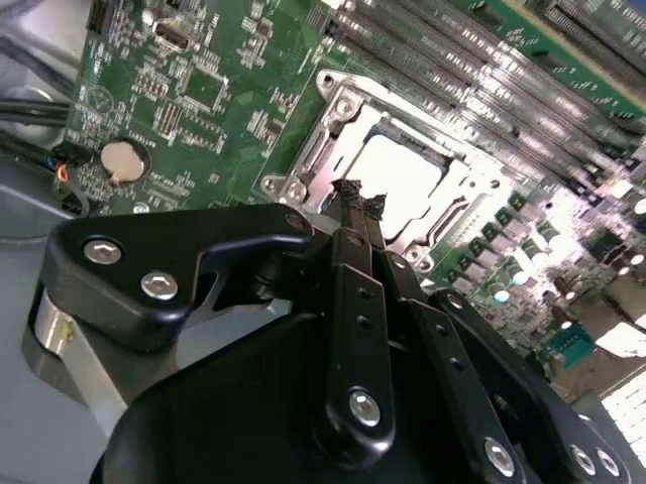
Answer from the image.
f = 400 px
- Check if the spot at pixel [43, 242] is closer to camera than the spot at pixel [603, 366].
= Yes
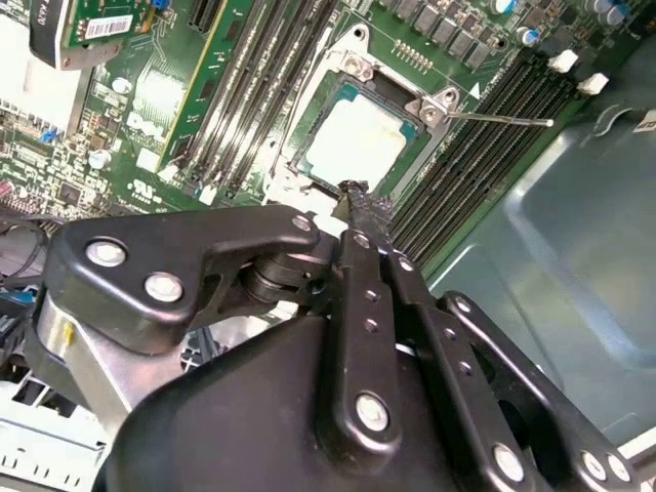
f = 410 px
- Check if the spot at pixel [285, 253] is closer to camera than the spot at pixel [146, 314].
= No
